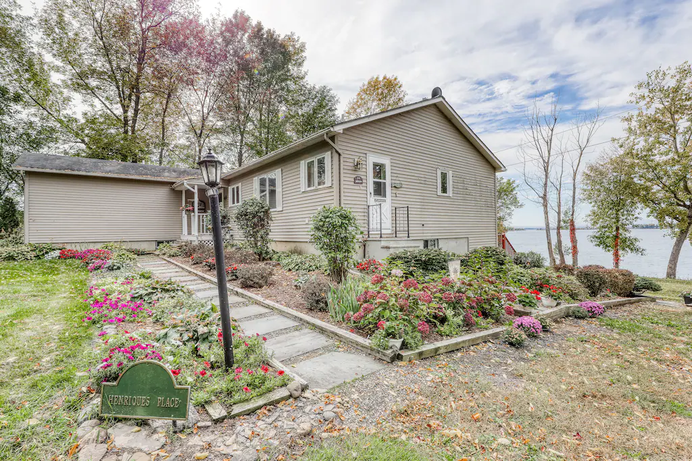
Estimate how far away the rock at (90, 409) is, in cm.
211.1
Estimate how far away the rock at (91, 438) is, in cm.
191.5
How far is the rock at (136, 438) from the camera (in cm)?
195.0
